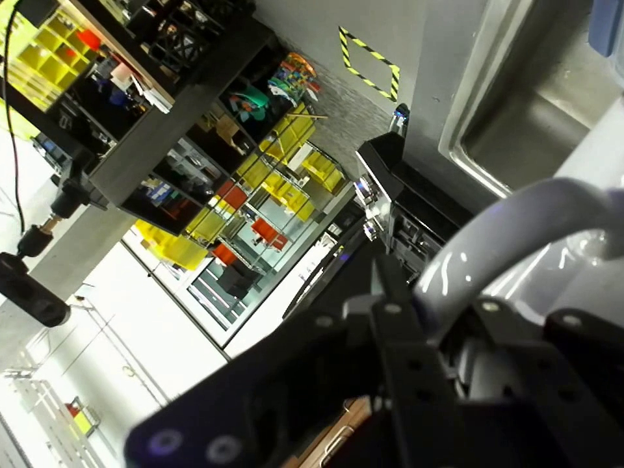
Query: I'd like the distance from the camera to the point at (29,153).
A: 2.7 meters B: 4.9 meters
Result: B
Query: I'd like the distance from the camera to the point at (104,105).
A: 1.9 meters B: 8.3 meters C: 17.3 meters D: 4.0 meters
Result: D
Query: what is distance of the point at (254,182) to the camera
A: 4.9 meters B: 10.3 meters C: 3.4 meters D: 7.1 meters
Result: A
Query: Please report the distance between the lens and the point at (155,383).
A: 22.4 meters B: 11.5 meters C: 43.5 meters D: 5.9 meters
Result: D
Query: distance from camera to the point at (111,41)?
A: 0.9 meters B: 5.8 meters C: 3.1 meters D: 1.6 meters
Result: C
